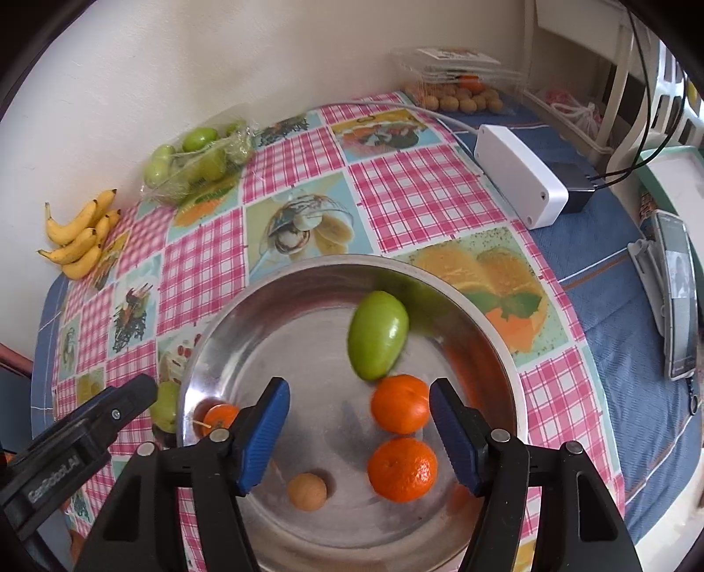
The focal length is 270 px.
Input: Suppose the small orange located at [220, 416] and the green fruit located at [377, 335] trade spots. Would the small orange located at [220, 416] then be the one farther right in the image?
Output: Yes
Input: If the image is rotated 180 degrees, which side of the green fruit located at [377, 335] does the small orange located at [220, 416] end up on: right or left?
Output: Right
